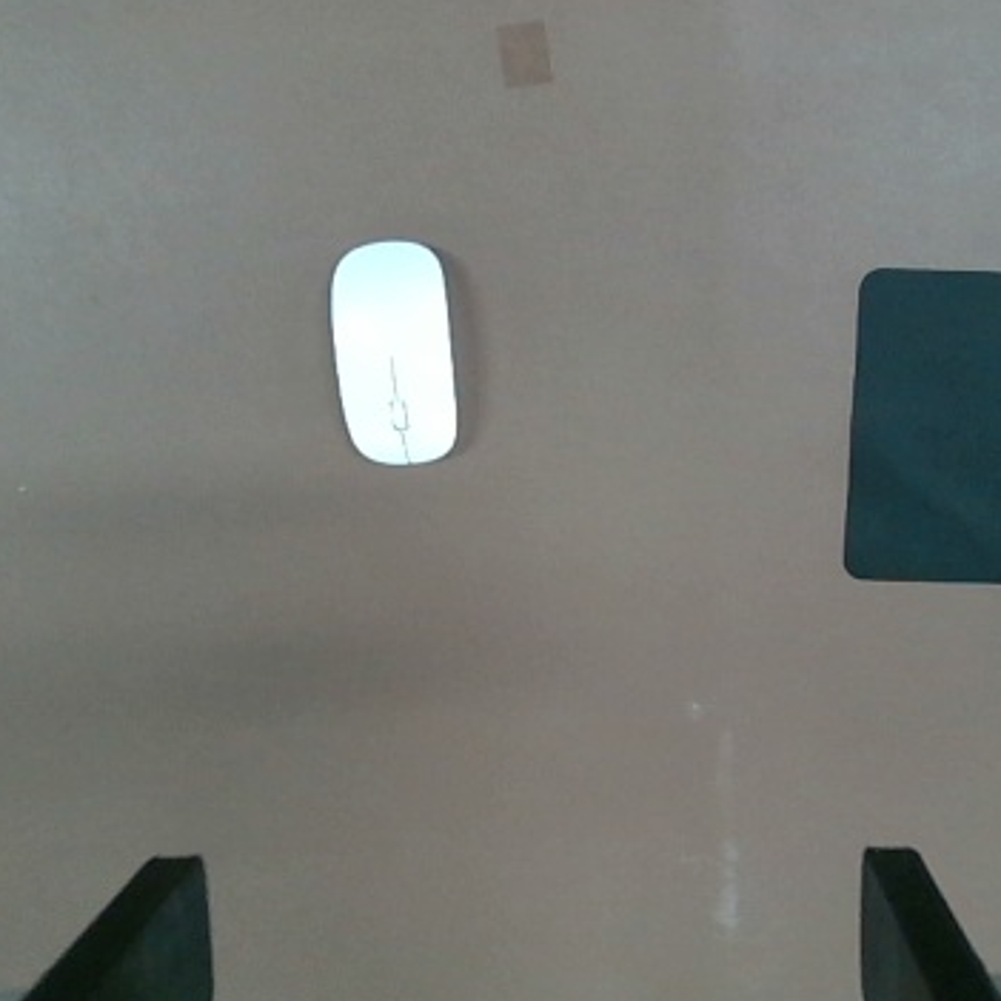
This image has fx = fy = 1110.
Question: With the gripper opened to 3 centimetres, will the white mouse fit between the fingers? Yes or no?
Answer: No.

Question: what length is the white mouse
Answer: 11.2 centimetres.

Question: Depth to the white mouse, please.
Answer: 55.7 centimetres.

